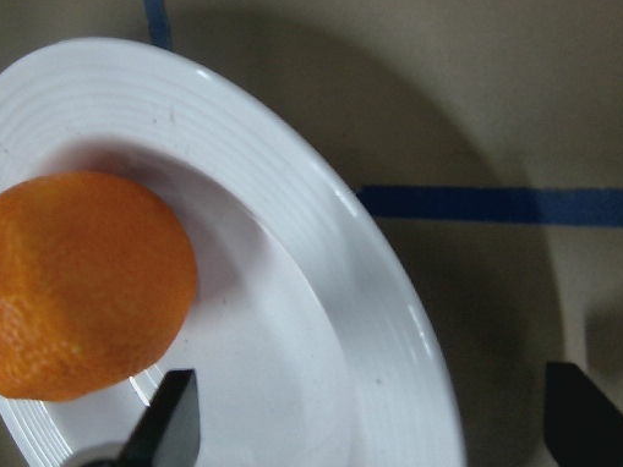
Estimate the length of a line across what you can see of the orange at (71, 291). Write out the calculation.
Real span ≈ 6.4 cm
Endpoints: (30, 179), (106, 385)
Span in pixels = √((106 − 30)² + (385 − 179)²) = 220 px
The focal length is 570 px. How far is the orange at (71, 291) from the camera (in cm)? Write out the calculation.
Distance = focal length × real span / span in pixels = 570 × 6.4 / 220 = 16.6 cm
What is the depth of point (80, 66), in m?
0.17
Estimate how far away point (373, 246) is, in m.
0.13
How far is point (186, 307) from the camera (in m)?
0.18
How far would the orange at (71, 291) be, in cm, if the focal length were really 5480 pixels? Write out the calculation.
Distance = focal length × real span / span in pixels = 5480 × 6.4 / 220 = 159.4 cm
